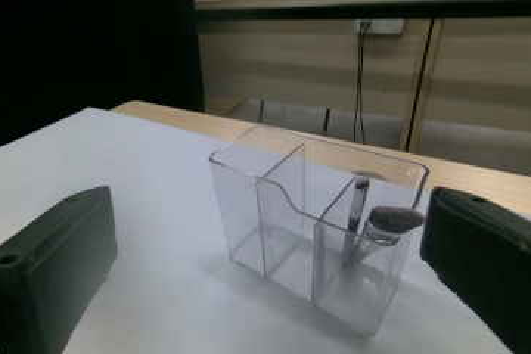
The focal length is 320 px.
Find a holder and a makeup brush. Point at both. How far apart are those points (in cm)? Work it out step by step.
Holder: pixel (285, 173), depth ≈ 22.4 cm
Makeup brush: pixel (391, 221), depth ≈ 13.4 cm
Offset across the image ≈ 3.8 cm
Depth offset = 22.4 - 13.4 = 9.0 cm
Distance = √(offset across the image² + depth offset²) = √(3.8² + 9.0²) = 9.8 cm
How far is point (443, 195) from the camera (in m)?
0.080
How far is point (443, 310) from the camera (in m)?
0.217
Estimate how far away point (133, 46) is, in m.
1.133
